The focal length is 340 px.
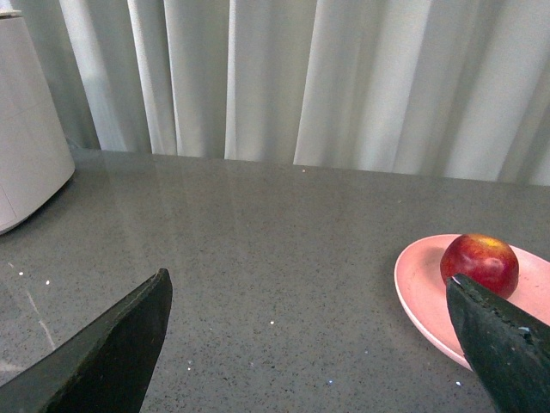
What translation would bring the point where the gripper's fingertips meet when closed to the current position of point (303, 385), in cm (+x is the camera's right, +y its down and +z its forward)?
(1.9, 14.3, 22.0)

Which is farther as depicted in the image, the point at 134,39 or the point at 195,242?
the point at 134,39

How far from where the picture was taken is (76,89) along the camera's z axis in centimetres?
76.7

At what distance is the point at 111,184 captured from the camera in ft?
2.239

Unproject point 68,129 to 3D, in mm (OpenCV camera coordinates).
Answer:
(-495, -197, 816)

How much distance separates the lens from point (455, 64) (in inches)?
23.68

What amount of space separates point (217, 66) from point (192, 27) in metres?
0.084

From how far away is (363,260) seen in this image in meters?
0.481

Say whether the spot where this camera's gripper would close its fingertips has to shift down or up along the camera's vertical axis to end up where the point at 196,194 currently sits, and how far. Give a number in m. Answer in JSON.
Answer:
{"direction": "up", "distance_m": 0.053}

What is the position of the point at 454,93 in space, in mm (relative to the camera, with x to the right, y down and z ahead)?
(335, -220, 634)

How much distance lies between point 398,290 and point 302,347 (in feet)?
0.416

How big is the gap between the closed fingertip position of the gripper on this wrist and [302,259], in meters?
0.386

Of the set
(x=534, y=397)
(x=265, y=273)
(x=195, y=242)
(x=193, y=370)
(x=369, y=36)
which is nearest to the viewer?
(x=534, y=397)

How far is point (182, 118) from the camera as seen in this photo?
72.3 centimetres

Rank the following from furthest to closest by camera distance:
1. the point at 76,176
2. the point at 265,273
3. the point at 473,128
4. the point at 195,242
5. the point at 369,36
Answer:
the point at 76,176
the point at 473,128
the point at 369,36
the point at 195,242
the point at 265,273

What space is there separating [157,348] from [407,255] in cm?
41.7

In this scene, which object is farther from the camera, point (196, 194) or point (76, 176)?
point (76, 176)

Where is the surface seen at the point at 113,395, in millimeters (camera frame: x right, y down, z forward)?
(-34, 39, 72)

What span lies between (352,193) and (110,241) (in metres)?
0.428

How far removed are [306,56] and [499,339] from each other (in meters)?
0.650

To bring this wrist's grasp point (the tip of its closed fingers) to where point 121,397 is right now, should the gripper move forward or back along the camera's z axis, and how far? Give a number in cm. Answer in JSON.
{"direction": "back", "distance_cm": 2.6}

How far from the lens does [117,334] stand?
7.3 centimetres

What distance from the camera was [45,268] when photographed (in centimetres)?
46.6

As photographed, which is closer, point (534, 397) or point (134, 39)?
point (534, 397)

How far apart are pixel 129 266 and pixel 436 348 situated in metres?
0.392

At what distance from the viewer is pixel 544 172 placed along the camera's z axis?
2.202 ft

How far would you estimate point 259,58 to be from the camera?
63.2cm
